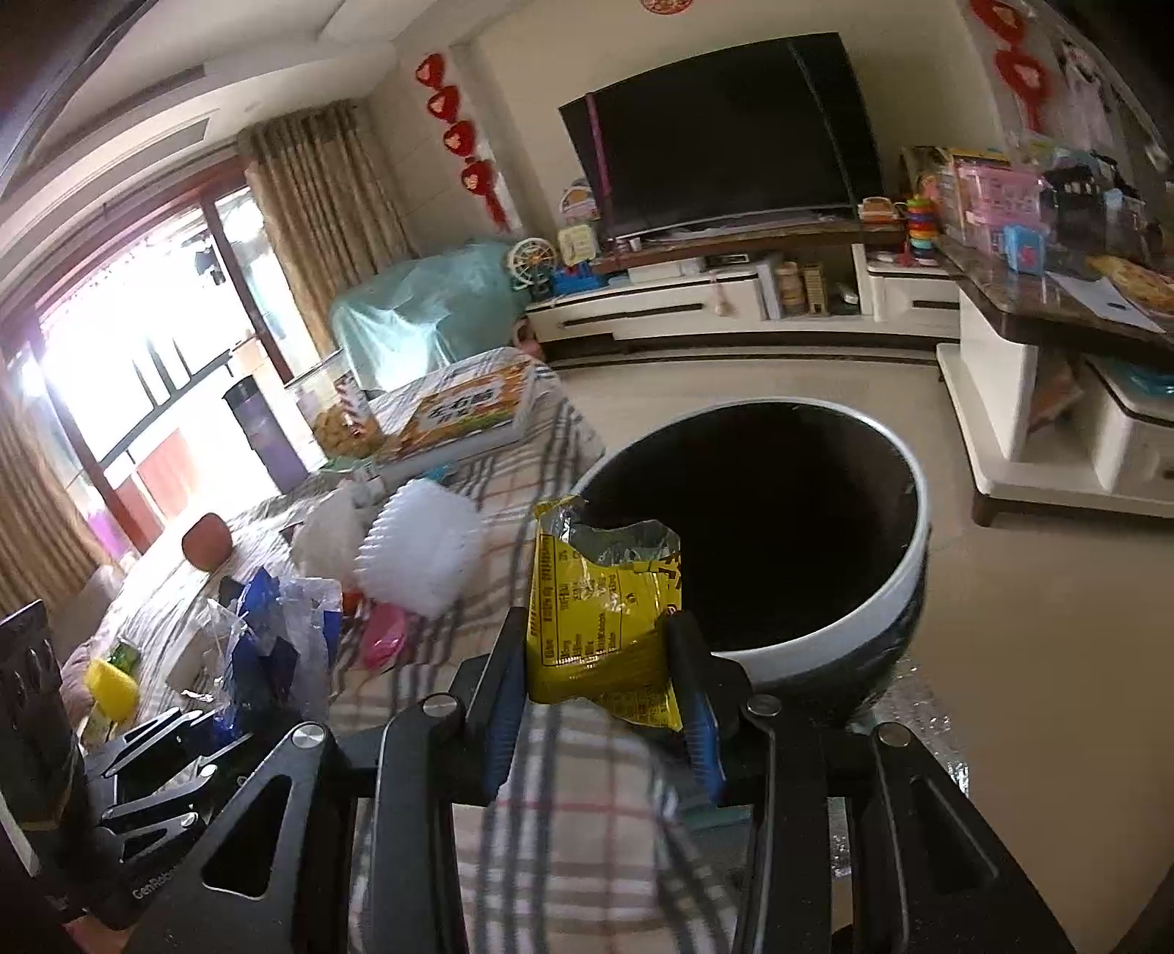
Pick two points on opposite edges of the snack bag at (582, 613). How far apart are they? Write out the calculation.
Physical size ≈ 3.3 cm
Endpoints: (530, 613), (662, 613)
Apparent size = 662 - 530 = 132 px
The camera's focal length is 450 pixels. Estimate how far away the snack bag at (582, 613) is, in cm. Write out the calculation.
Distance = focal length * physical size / apparent size = 450 * 3.3 / 132 = 11.2 cm
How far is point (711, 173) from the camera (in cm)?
126.7
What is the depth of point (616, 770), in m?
0.157
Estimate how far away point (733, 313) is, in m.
1.464
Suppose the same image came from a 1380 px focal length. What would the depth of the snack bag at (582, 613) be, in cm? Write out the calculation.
Distance = focal length * physical size / apparent size = 1380 * 3.3 / 132 = 34.5 cm
